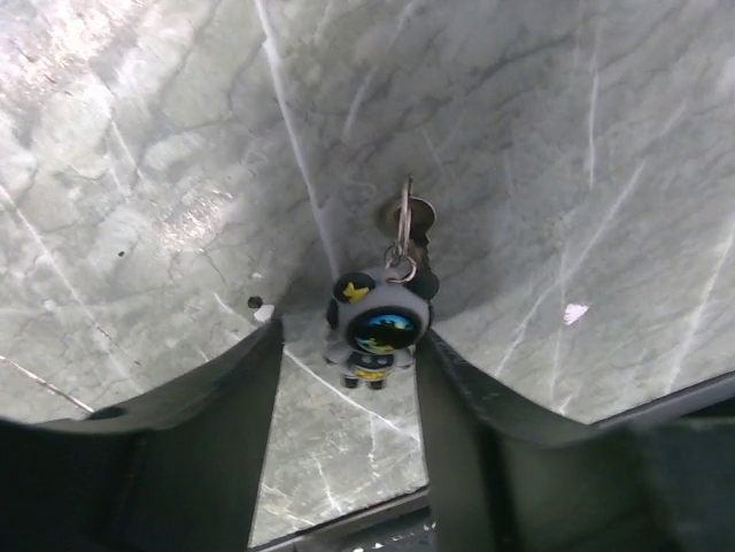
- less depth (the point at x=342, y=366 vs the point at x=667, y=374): The point at x=342, y=366
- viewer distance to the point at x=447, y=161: 0.12 m
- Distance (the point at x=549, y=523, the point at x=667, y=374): 0.17 m
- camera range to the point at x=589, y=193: 0.13 m
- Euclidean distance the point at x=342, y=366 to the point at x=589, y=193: 0.09 m
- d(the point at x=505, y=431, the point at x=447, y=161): 0.08 m
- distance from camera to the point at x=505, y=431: 0.06 m
